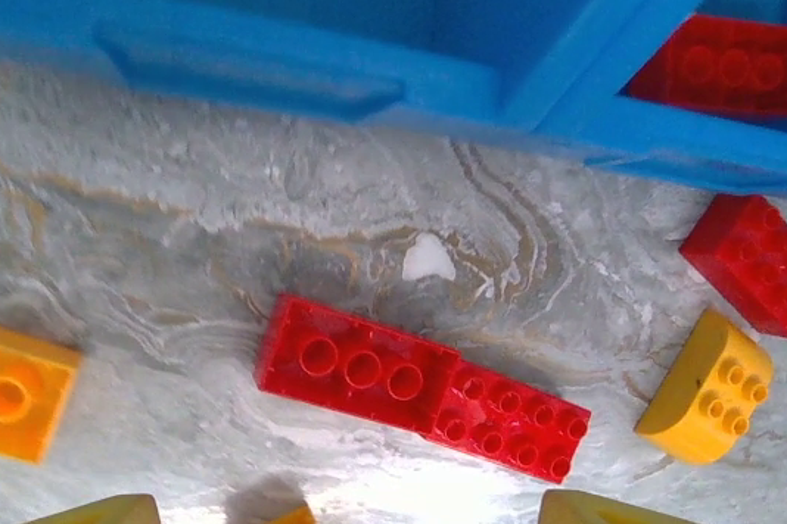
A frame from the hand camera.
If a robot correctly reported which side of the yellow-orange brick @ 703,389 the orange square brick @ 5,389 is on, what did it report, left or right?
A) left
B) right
A
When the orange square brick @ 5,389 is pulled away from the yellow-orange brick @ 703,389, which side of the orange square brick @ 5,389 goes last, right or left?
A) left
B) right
B
